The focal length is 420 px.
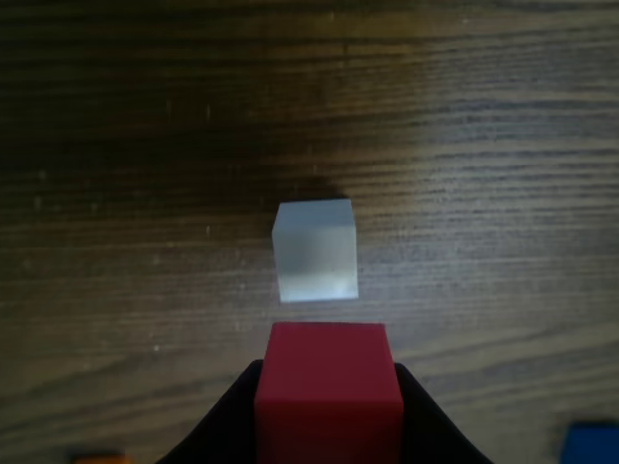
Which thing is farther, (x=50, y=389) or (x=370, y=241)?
(x=50, y=389)

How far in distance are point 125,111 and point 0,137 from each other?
46 mm

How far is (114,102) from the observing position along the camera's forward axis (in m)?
0.142

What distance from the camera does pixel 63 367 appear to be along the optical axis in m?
0.183

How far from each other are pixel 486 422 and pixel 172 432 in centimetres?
14.6

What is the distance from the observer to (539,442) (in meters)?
0.193

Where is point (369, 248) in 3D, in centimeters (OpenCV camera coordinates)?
(2.3, 0.6, 15.8)

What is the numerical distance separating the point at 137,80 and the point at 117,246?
62 mm

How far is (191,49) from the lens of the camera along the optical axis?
135 mm

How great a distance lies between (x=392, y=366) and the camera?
0.081 m

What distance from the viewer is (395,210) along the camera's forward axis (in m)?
0.153

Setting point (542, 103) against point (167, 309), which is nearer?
point (542, 103)

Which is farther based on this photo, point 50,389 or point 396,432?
point 50,389

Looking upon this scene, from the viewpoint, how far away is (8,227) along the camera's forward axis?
0.160 m

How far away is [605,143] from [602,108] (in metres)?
0.012

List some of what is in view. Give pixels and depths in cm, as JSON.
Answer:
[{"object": "white cube", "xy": [315, 251], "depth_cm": 13.0}, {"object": "red cube", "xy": [330, 382], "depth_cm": 7.7}]

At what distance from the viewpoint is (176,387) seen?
185mm

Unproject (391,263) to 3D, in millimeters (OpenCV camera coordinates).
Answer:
(32, 12, 160)
